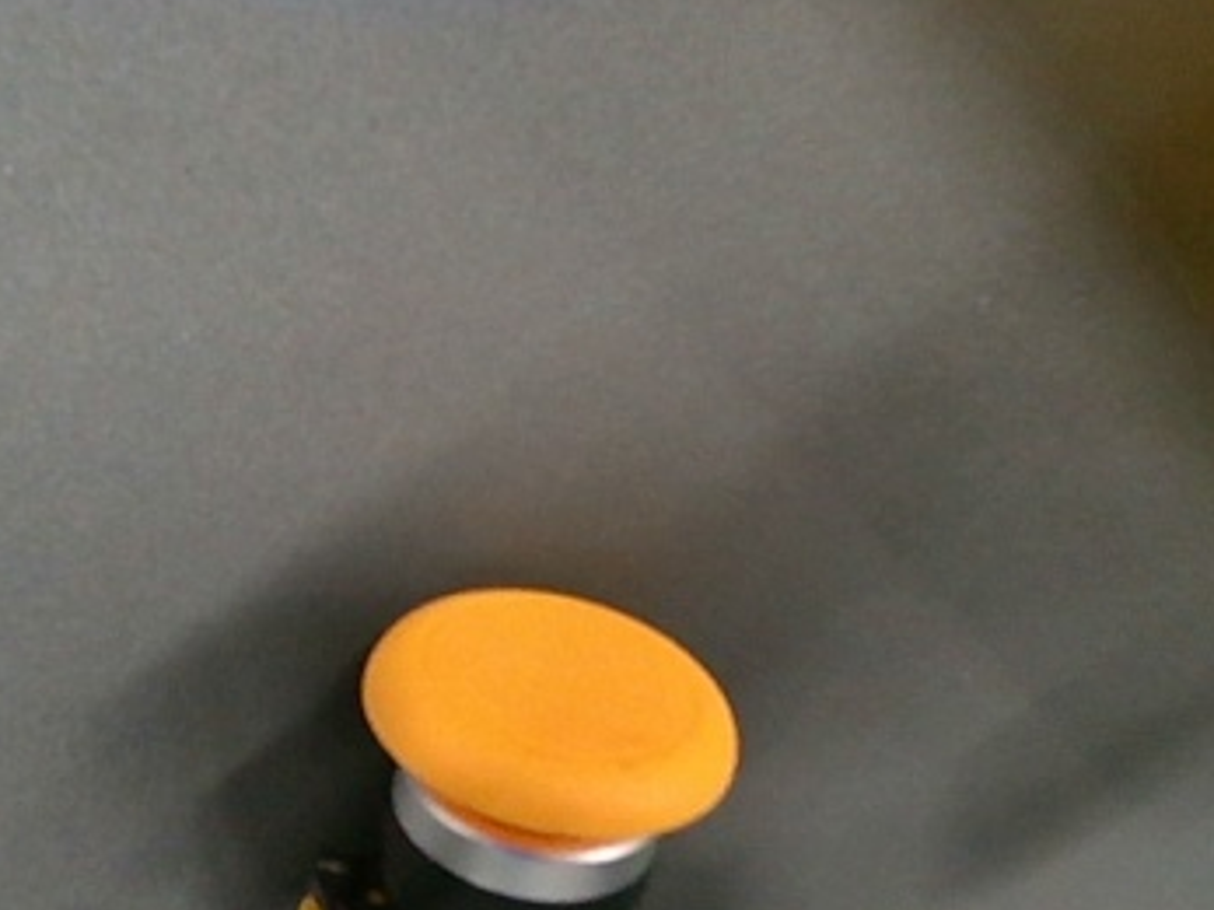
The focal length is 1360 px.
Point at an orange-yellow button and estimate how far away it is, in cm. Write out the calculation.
Pixel: (547, 715)
Edges: (369, 715), (732, 715)
Size in the image = 732 - 369 = 363 px
True size ≈ 3.7 cm
Depth = focal length · true size / size in the image = 1360 · 3.7 / 363 = 13.9 cm
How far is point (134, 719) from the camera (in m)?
0.156
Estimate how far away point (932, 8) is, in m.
0.134
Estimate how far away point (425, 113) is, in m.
0.134
